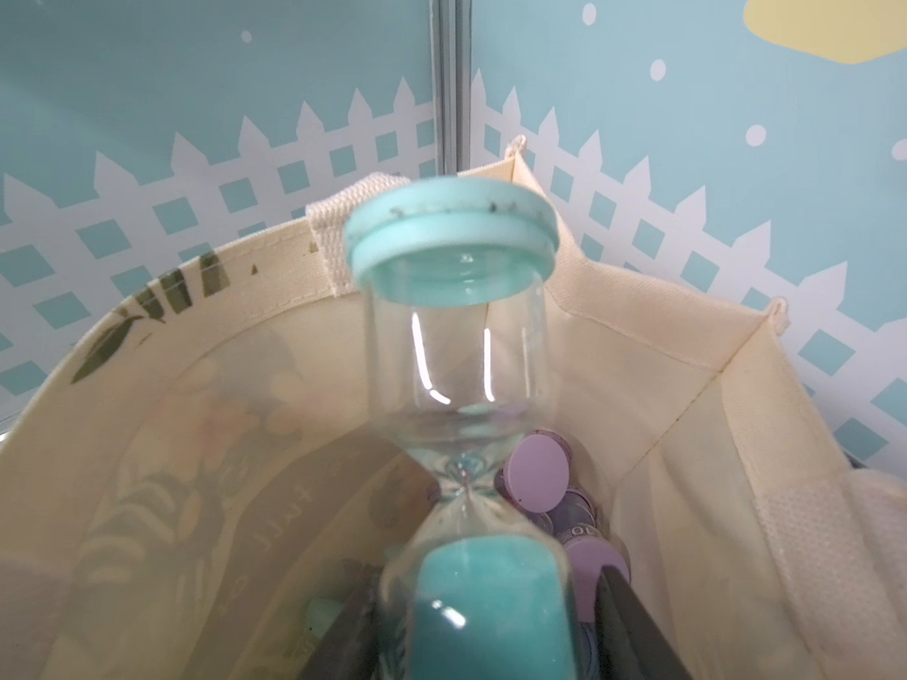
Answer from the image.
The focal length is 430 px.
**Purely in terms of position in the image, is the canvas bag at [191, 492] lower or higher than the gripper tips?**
higher

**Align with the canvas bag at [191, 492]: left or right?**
left

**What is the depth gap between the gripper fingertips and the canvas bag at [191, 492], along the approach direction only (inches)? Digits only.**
2.0

